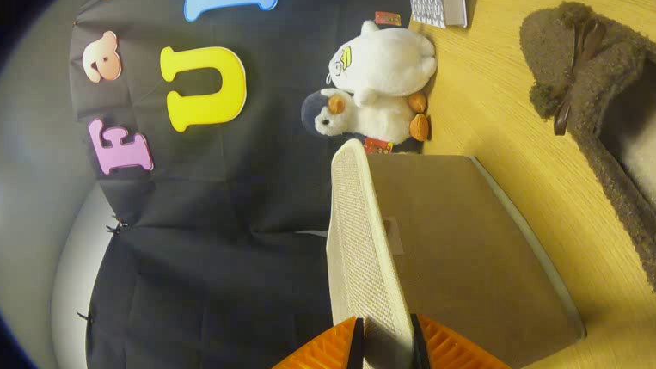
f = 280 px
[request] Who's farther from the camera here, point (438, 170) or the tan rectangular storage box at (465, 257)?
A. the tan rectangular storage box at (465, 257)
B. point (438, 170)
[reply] B.
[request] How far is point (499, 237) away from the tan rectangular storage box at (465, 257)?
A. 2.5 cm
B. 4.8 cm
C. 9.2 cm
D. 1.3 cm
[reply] B.
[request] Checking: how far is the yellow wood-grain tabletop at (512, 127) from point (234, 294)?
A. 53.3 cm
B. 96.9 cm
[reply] B.
